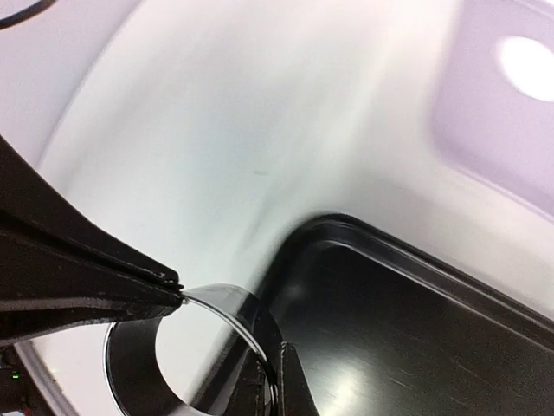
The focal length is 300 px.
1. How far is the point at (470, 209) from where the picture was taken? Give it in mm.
166 mm
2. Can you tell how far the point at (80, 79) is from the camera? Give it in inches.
14 in
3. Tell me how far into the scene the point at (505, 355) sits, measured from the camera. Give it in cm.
14 cm
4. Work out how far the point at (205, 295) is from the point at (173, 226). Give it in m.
0.14 m
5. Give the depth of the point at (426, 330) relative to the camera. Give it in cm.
16 cm
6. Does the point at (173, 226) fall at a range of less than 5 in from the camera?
No
